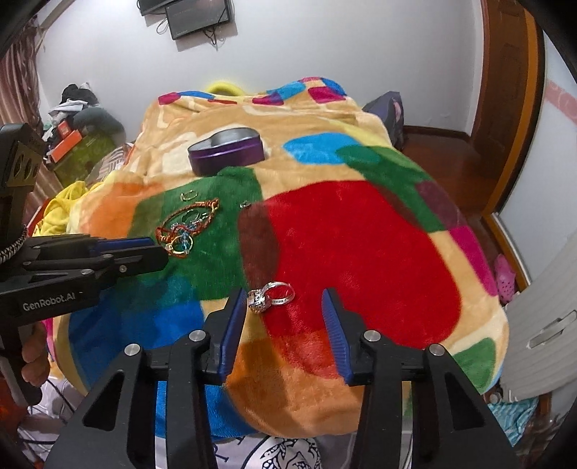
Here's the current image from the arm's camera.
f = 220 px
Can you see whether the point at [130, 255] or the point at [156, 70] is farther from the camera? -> the point at [156, 70]
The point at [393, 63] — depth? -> 40 in
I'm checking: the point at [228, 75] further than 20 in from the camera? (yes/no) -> yes
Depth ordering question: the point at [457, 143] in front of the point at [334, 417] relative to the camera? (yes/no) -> no
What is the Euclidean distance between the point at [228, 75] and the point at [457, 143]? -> 74 in
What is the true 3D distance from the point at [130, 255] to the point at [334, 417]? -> 7 in
